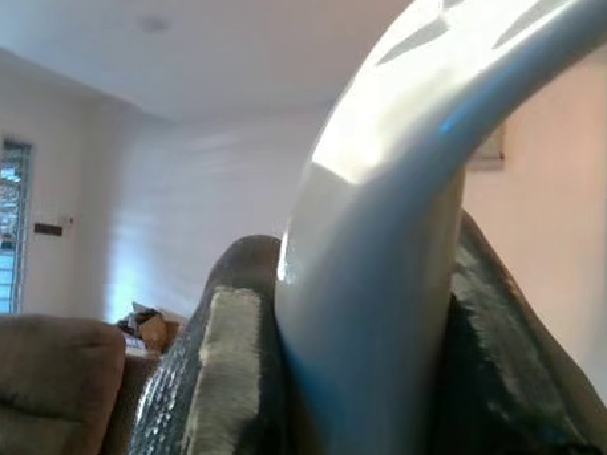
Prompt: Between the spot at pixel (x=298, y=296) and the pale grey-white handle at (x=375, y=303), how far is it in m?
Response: 0.010 metres.

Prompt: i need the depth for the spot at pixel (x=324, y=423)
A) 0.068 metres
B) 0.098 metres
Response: A

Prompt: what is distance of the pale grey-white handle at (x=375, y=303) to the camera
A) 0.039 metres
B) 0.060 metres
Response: B

